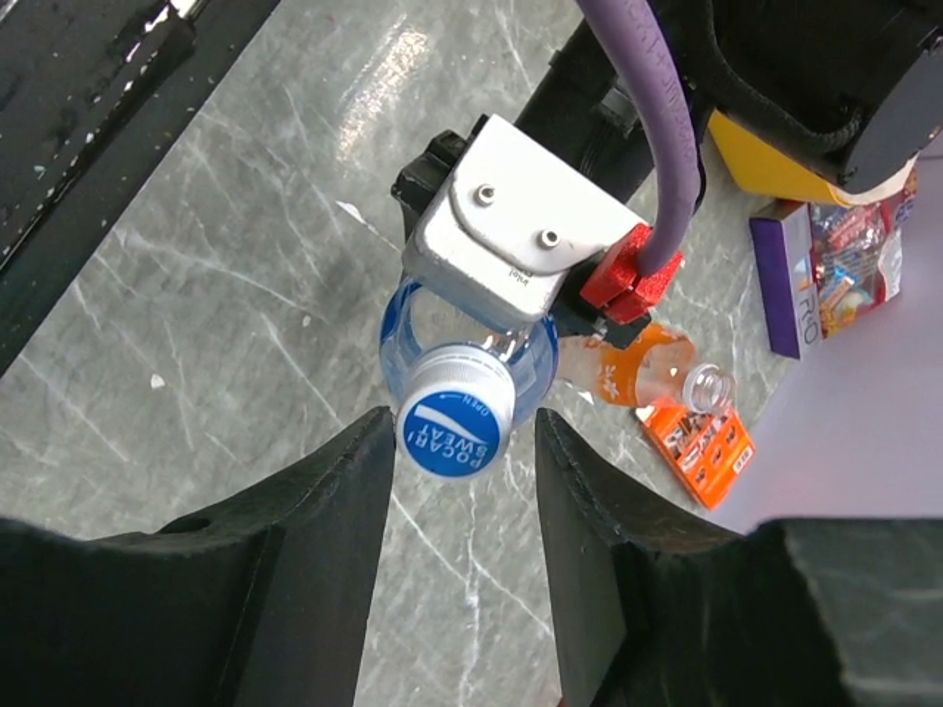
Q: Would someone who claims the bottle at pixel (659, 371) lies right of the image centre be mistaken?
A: no
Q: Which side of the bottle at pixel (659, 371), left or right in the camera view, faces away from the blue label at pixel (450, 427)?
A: right
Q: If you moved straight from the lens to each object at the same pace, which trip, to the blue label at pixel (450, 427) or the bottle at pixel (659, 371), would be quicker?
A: the blue label
